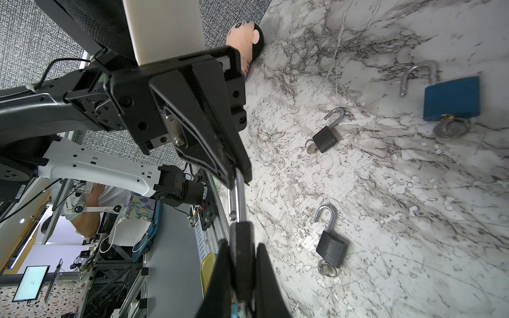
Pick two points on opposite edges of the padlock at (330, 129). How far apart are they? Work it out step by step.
True span ~ 6.9 cm
Endpoints: (319, 149), (342, 109)
Span in pixels = sqrt((342 - 319)**2 + (149 - 109)**2) = 46 px
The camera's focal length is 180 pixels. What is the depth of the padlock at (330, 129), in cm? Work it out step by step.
Depth = focal length * true span / span in pixels = 180 * 6.9 / 46 = 27.0 cm
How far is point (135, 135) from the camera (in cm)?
13.5
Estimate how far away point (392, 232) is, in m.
0.189
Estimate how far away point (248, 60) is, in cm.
52.4
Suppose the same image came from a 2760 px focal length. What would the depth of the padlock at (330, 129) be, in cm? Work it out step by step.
Depth = focal length * true span / span in pixels = 2760 * 6.9 / 46 = 414.0 cm
